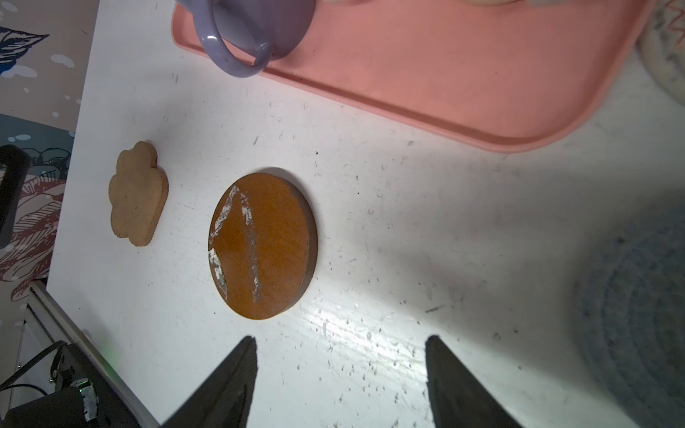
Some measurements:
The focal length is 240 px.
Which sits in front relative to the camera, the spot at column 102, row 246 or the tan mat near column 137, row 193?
The tan mat near column 137, row 193.
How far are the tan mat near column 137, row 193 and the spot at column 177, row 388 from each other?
20.9 cm.
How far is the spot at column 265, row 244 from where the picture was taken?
18.9 cm.
